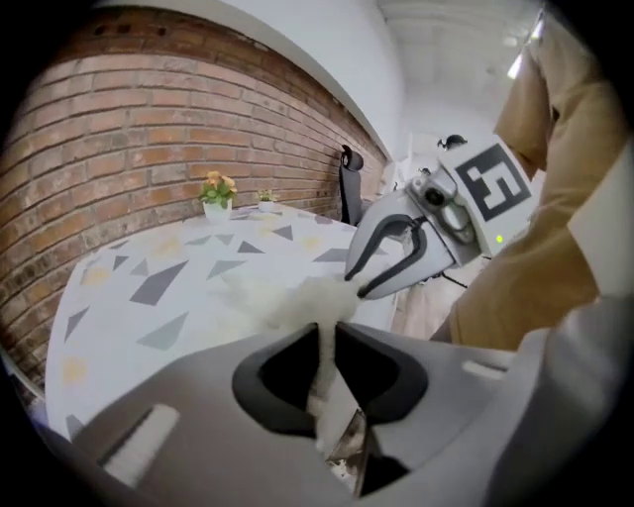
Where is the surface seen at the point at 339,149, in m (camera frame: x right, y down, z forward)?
(0.155, -0.766, 0.968)

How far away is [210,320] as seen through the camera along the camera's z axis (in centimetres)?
14.6

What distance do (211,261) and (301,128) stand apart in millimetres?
763

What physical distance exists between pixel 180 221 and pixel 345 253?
51.7 centimetres

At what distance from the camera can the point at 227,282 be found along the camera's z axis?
20.6 cm

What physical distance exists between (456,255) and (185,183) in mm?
629

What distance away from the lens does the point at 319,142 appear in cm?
77.4

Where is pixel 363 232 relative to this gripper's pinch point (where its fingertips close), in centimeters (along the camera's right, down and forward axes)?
(3.8, -7.4, 3.7)

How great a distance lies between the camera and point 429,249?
12.1 cm

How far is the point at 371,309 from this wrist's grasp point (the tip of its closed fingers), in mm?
123

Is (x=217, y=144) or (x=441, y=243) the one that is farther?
(x=217, y=144)

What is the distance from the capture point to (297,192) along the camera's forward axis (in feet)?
2.649

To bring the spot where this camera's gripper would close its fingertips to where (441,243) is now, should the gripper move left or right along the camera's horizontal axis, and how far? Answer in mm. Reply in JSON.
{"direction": "right", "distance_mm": 107}

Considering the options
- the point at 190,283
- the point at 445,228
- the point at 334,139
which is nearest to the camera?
the point at 445,228

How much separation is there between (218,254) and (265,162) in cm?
49.4

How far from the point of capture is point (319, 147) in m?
0.794

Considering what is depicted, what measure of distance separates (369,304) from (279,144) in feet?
2.363

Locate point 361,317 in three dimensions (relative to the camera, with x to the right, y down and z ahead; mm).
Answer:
(59, 90, 190)

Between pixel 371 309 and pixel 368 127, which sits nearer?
pixel 371 309

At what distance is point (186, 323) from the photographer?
5.22 inches

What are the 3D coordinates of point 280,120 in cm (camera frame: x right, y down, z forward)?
(-16.4, -58.0, 51.6)

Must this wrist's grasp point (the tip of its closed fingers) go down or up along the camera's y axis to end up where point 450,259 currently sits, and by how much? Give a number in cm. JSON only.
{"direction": "up", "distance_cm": 4.6}

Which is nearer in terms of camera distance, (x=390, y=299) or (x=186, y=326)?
(x=186, y=326)

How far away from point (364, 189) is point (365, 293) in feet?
6.021

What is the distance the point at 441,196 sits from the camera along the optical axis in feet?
0.319

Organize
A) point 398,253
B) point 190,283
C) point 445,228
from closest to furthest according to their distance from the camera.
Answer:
point 445,228 → point 190,283 → point 398,253

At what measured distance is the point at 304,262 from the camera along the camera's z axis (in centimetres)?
28.4
